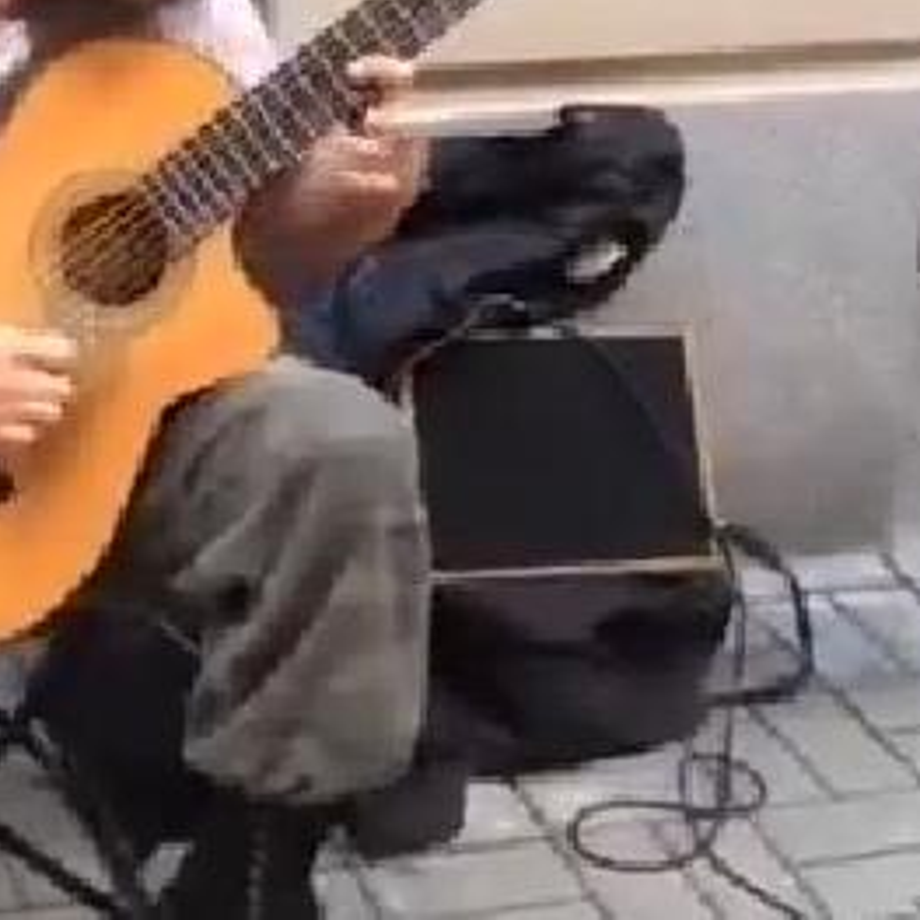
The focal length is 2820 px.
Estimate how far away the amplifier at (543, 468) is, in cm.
293.8
